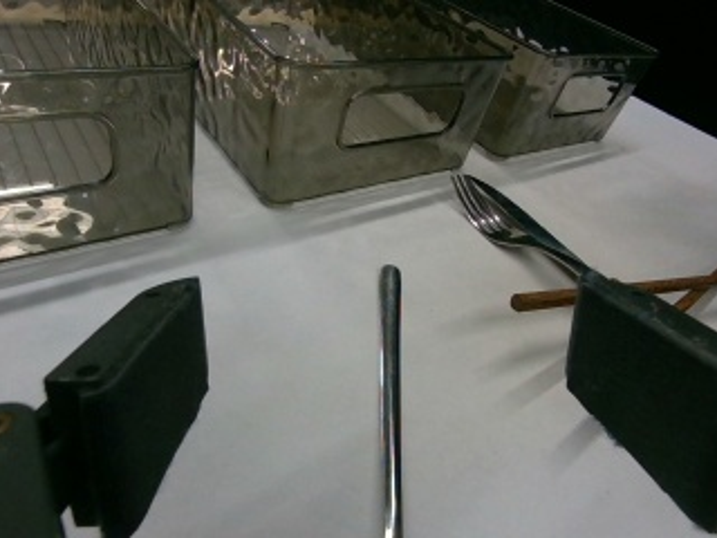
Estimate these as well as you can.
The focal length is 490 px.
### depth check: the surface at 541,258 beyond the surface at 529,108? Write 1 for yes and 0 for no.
0

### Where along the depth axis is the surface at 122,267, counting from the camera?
Approx. 20.1cm

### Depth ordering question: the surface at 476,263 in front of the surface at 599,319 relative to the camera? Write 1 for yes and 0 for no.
0

